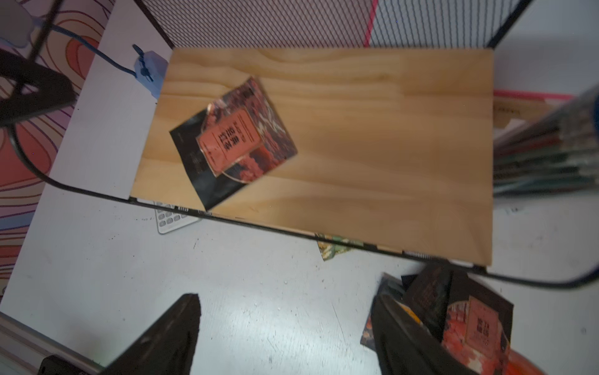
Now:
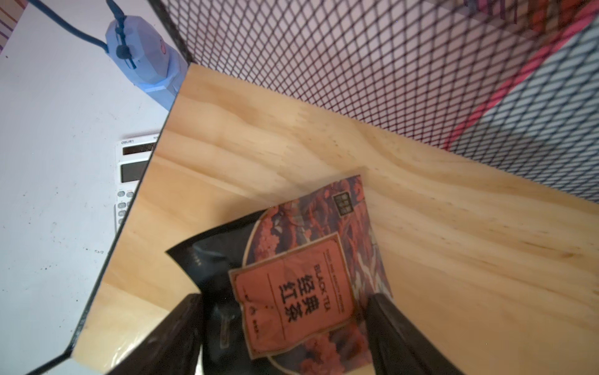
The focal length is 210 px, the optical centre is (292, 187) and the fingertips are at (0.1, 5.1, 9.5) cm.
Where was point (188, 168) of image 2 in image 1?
[178, 95]
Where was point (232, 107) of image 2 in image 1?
[196, 61]
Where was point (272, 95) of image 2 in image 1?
[215, 49]
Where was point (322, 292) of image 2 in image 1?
[239, 133]
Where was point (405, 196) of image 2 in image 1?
[287, 76]
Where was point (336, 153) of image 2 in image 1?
[249, 66]
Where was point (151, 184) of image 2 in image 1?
[161, 108]
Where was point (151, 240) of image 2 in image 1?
[163, 133]
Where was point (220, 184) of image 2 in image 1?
[194, 98]
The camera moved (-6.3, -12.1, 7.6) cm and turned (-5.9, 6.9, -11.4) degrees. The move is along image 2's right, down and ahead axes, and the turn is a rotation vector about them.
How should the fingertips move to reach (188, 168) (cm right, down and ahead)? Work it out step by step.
Same point in image 1: (178, 95)
Lens distortion: small, but non-square pixels can throw off triangulation
Depth ≈ 11.1 cm
Right of the camera = (x - centre x) * depth / focal length = (188 - 292) * 11.1 / 210 = -5.5 cm
Down from the camera = (y - centre y) * depth / focal length = (168 - 187) * 11.1 / 210 = -1.0 cm
From the fingertips = (right, down, depth) - fingertips = (-5.5, -1.0, 11.1) - (0.1, 5.1, 9.5) = (-5.6, -6.1, 1.6) cm
Would closing now pinch that exact spot? no
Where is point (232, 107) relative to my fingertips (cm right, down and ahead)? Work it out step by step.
Same point in image 1: (196, 61)
Lens distortion: small, but non-square pixels can throw off triangulation
Depth ≈ 11.5 cm
Right of the camera ≈ -3.3 cm
Down from the camera ≈ -4.1 cm
From the fingertips = (right, down, depth) - fingertips = (-3.3, -4.1, 11.5) - (0.1, 5.1, 9.5) = (-3.4, -9.2, 2.0) cm
Would closing now pinch that exact spot? no
